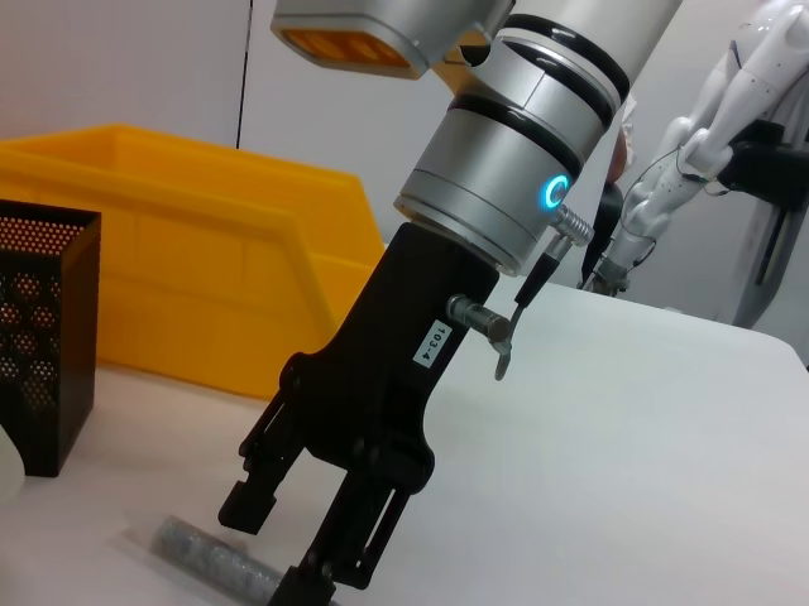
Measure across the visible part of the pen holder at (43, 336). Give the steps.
Physical span ≈ 13.0 cm
Edge pixels: (50, 207), (50, 476)
Span in the image = 476 - 207 = 269 px
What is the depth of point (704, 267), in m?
2.40
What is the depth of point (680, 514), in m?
0.43
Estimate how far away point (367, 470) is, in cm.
27.5
